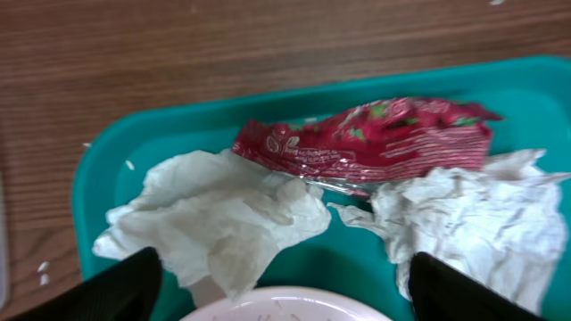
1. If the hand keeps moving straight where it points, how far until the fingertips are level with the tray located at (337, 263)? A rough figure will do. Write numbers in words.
Fifty-six millimetres
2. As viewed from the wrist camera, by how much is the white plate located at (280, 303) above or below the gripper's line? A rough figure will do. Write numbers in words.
Down: seventy-three millimetres
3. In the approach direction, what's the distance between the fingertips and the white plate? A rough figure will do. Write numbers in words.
Forty-one millimetres
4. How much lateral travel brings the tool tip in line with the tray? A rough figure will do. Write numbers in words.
Right: thirty-one millimetres
